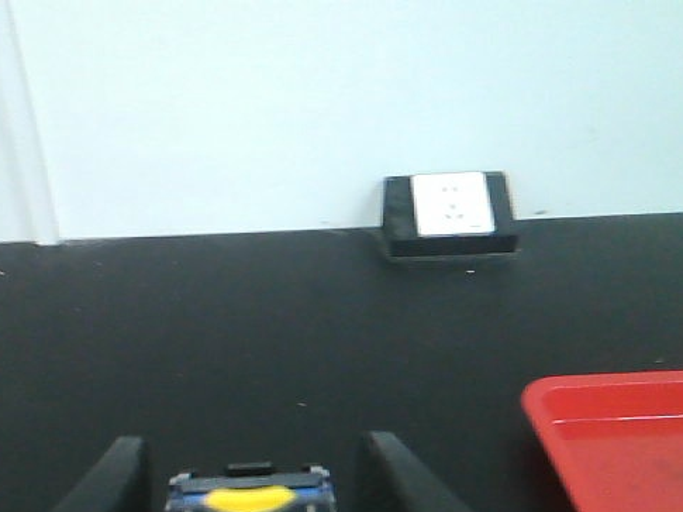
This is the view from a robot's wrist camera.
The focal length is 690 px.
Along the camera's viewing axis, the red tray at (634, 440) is 55 cm out.
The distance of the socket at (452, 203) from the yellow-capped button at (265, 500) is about 78 cm.
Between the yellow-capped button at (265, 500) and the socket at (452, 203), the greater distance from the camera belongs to the socket.
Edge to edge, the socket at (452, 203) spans 9 cm.
